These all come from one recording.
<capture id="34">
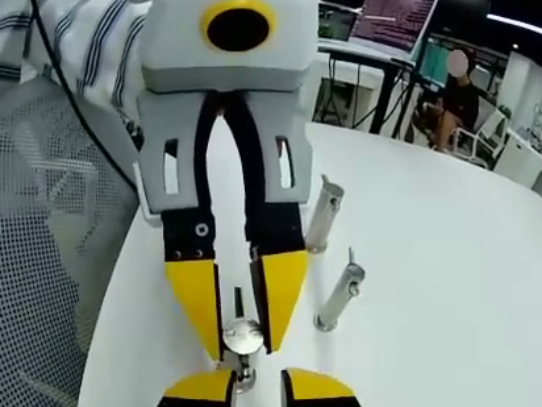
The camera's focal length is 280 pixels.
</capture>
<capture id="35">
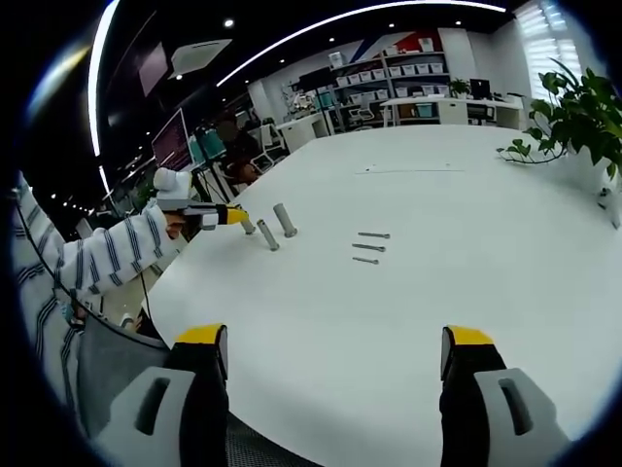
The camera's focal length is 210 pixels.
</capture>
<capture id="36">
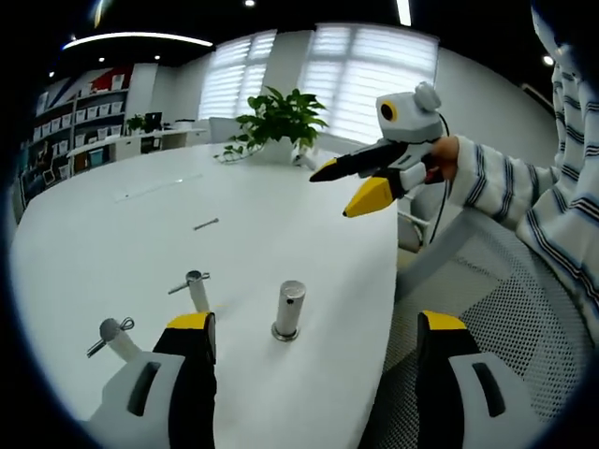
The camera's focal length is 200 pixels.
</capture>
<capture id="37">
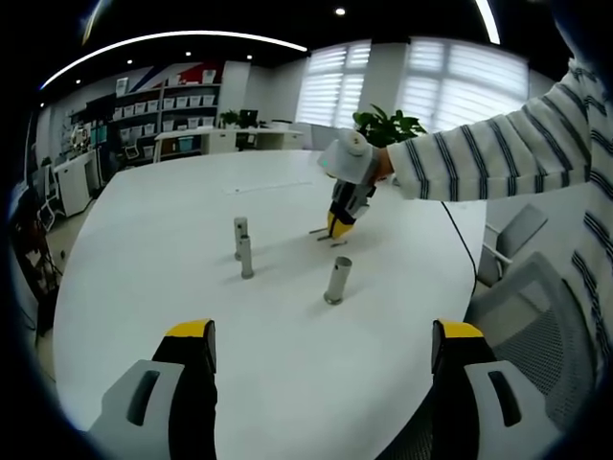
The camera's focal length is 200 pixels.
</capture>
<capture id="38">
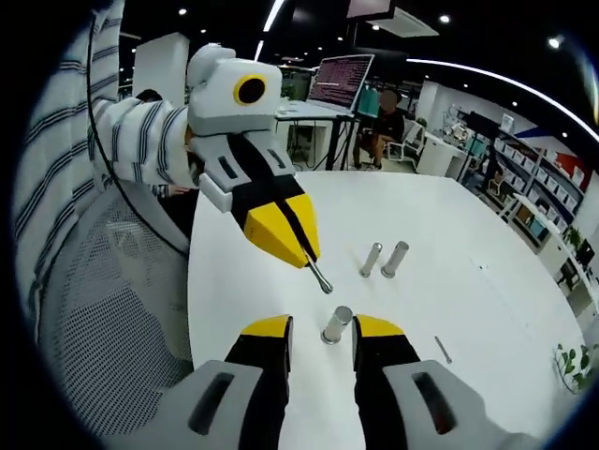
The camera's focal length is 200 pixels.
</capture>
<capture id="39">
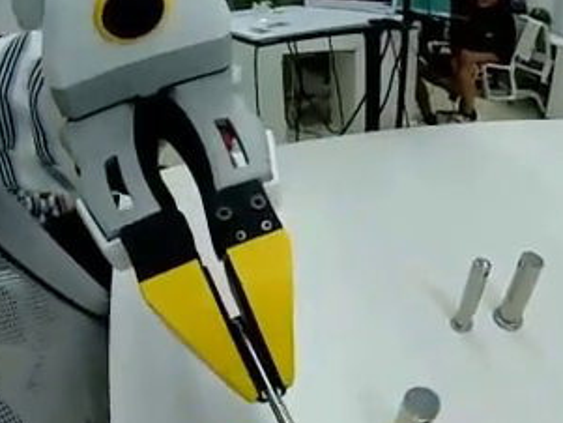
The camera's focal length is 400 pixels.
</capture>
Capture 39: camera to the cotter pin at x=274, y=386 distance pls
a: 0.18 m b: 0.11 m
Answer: b
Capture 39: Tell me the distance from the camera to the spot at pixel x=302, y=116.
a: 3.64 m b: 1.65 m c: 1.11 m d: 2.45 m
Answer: d
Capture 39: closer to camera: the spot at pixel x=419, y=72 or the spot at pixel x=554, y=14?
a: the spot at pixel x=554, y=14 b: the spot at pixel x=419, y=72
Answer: b
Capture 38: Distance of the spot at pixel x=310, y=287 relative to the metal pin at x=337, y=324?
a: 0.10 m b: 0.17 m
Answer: a
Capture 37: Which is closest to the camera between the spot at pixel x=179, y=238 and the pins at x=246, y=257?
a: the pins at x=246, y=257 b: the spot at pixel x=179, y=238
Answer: a
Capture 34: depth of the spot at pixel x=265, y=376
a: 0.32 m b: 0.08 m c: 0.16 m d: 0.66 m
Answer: c
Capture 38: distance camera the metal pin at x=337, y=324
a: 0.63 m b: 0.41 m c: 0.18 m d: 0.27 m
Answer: c
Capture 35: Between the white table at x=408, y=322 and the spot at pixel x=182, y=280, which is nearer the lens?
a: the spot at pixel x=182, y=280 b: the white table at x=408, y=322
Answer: b
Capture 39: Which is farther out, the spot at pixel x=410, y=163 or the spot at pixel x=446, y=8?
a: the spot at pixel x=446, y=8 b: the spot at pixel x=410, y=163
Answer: a
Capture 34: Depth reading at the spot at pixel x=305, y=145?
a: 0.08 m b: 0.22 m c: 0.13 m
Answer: c
